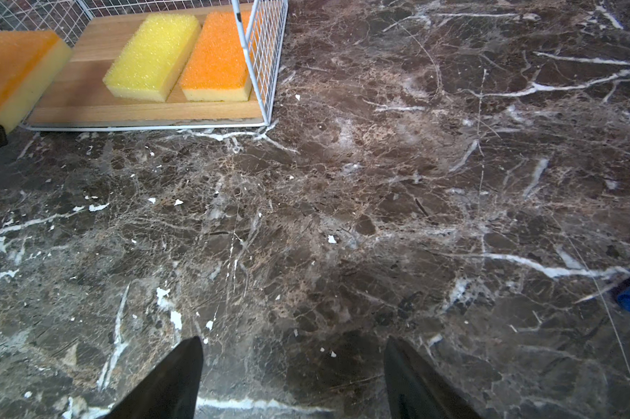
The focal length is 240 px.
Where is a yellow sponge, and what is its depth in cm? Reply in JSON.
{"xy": [143, 74], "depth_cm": 26.5}
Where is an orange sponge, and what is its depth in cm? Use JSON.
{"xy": [215, 79], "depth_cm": 24.8}
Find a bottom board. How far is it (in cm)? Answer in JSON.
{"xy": [75, 103], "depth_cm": 29.1}
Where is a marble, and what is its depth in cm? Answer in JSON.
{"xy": [449, 153], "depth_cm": 22.1}
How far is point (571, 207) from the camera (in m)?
0.191
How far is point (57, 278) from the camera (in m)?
0.221
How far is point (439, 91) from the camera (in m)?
0.249
